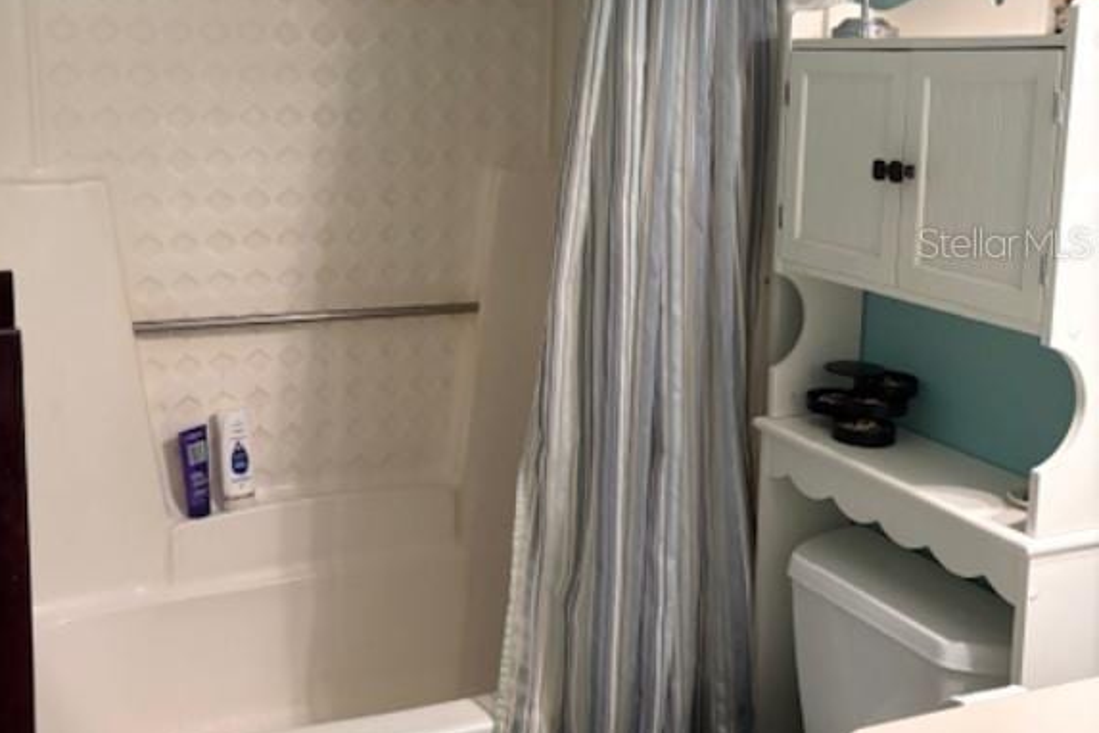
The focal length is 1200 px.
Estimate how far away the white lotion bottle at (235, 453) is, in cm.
281.6
